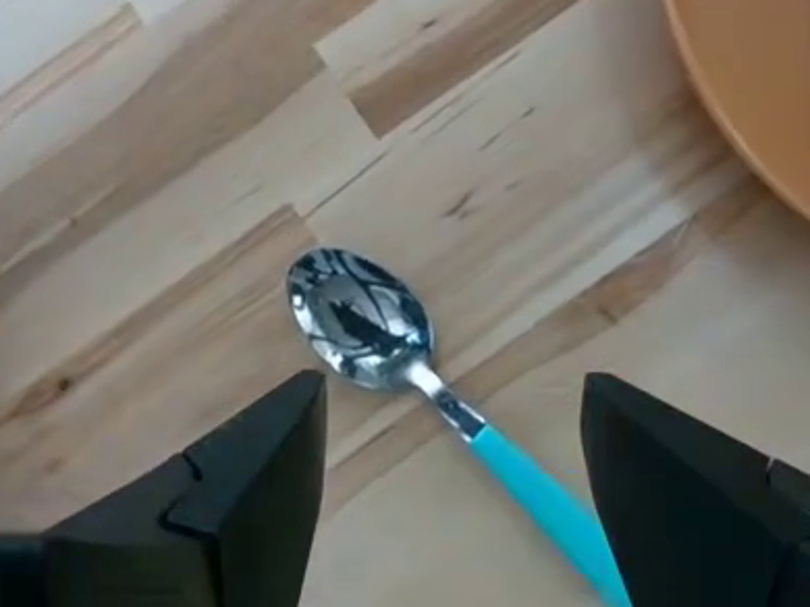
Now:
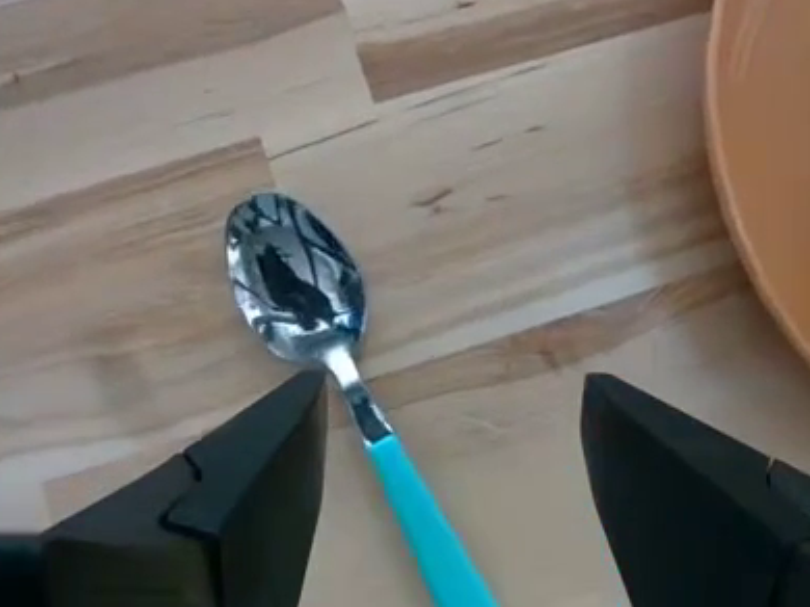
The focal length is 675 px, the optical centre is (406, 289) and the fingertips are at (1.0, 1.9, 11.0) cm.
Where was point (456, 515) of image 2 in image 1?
[566, 478]
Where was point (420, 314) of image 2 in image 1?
[479, 311]
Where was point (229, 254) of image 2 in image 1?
[297, 313]
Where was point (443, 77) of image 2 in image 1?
[431, 95]
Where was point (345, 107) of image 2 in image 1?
[354, 150]
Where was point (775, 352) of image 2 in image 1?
out of view
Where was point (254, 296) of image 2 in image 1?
[333, 343]
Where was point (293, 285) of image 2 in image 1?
[363, 323]
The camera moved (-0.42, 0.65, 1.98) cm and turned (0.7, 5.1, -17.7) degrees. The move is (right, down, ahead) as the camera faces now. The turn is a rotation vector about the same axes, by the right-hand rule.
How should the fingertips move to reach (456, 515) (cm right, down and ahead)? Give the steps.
Same point in image 1: (566, 478)
Lens distortion: small
Corrected for the turn = (566, 478) rotated by (-0.7, -5.1, 17.7) degrees = (440, 515)
Parallax in x = 440 - 456 = -16 px
Pixels from centre = 440 - 406 = 34 px
Depth = (focal length × move right - pixels from centre × move ahead) / parallax = (675 × (-0.42) - 34 × 1.98) / (-16) = (-283.5 - 67.32) / (-16) = -350.82 / (-16) = 21.9 cm
Right of the camera = (x - centre x) × depth / focal length = (456 - 406) × 21.9 / 675 = 1.6 cm
Down from the camera = (y - centre y) × depth / focal length = (515 - 289) × 21.9 / 675 = 7.3 cm
Offset = (right, down, depth) - fingertips = (1.6, 7.3, 21.9) - (1.0, 1.9, 11.0) = (0.6, 5.4, 10.9) cm
Between the fingers? no
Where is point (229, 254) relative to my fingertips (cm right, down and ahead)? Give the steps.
Same point in image 1: (297, 313)
Lens distortion: small
Corrected for the turn = (297, 313) rotated by (-0.7, -5.1, 17.7) degrees = (232, 277)
Parallax in y = 277 - 254 = 23 px
Pixels from centre = 277 - 289 = -12 px
Depth = (focal length × move down - pixels from centre × move ahead) / parallax = (675 × 0.65 - (-12) × 1.98) / 23 = (438.75 - (-23.76)) / 23 = 462.51 / 23 = 20.1 cm
Right of the camera = (x - centre x) × depth / focal length = (229 - 406) × 20.1 / 675 = -5.3 cm
Down from the camera = (y - centre y) × depth / focal length = (254 - 289) × 20.1 / 675 = -1.0 cm
Offset = (right, down, depth) - fingertips = (-5.3, -1.0, 20.1) - (1.0, 1.9, 11.0) = (-6.3, -2.9, 9.1) cm
Between the fingers? no
